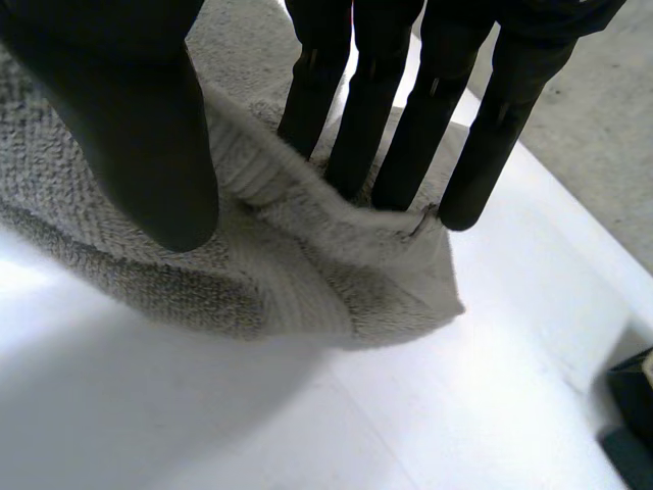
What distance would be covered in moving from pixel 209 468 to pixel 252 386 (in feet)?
0.10

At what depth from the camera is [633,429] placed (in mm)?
243

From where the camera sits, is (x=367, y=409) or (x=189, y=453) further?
(x=367, y=409)

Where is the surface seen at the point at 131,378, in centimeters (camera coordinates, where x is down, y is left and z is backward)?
(4.5, 6.4, -13.3)

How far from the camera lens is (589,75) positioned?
0.52 meters

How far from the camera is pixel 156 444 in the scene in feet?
0.41

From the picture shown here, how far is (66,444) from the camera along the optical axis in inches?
4.50

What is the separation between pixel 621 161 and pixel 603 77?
0.11 meters

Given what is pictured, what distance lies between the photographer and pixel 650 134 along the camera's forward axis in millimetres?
502

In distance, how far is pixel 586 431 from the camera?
0.24 meters

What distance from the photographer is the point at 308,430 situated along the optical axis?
0.504ft

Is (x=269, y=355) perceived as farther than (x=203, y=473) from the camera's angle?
Yes

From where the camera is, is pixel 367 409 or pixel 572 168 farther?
pixel 572 168

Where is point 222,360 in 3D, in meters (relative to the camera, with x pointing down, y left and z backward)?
(0.045, 0.038, -0.152)

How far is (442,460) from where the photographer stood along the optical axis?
0.583ft

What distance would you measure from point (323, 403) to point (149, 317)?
0.251 feet

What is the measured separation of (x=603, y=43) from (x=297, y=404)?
0.59 m

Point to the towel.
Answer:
(287, 277)
